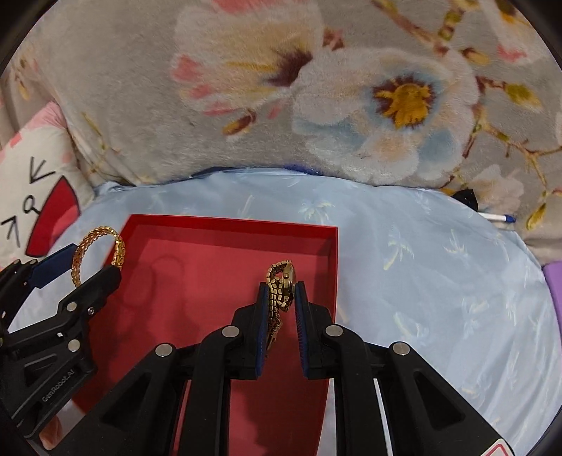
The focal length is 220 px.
Q: Tell me how far into the scene point (312, 387) sits, measured from the camera. Use centimetres. Answer in a sentence.
A: Point (312, 387) is at a depth of 14.6 cm.
Q: How far is point (154, 94) from me, looking through this camera (centimetres)? Answer in a sentence.
A: The image puts point (154, 94) at a depth of 21.2 cm.
Q: quick q: point (252, 351) farther from cam than point (375, 232)? (yes/no)
A: no
Q: is the camera less than 10 cm away from point (322, 341)
(yes/no)
A: yes
Q: Point (318, 51): less than 30 cm from camera? (yes/no)
A: yes
Q: Estimate, in the real 3D scene, the distance from point (252, 351) to point (318, 51). Use centimetres. Answer in a sentence.
A: Point (318, 51) lies at a distance from point (252, 351) of about 23.1 cm.
